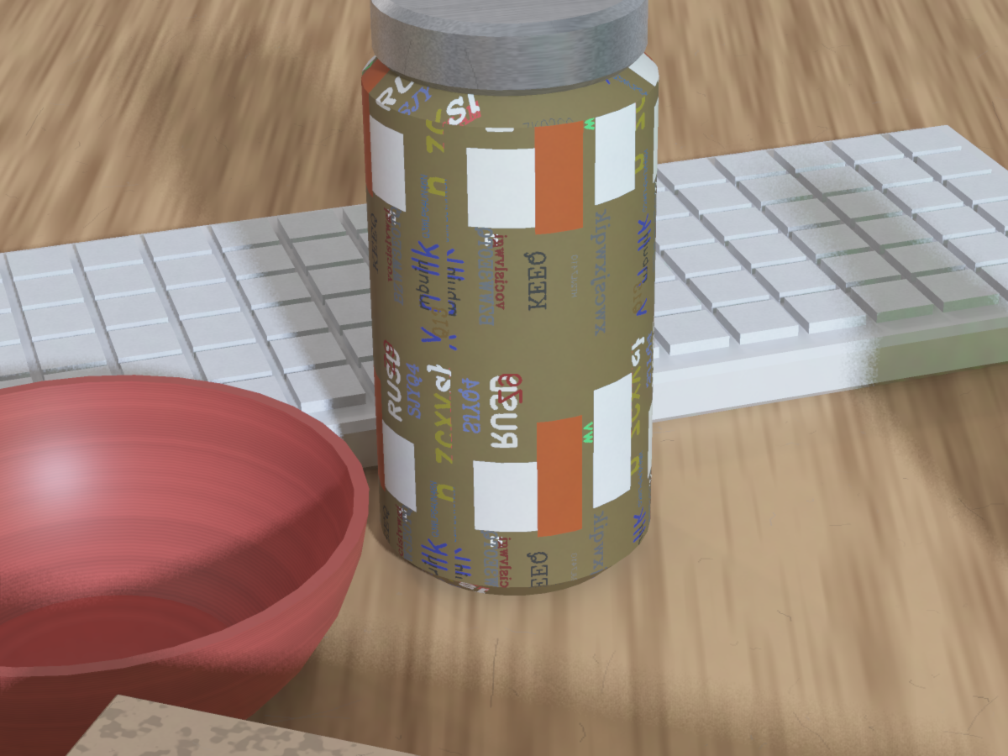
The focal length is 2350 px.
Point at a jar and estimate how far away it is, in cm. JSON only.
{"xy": [512, 285], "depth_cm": 47.9}
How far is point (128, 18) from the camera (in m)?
0.870
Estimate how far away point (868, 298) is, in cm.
61.4
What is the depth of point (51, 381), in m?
0.517
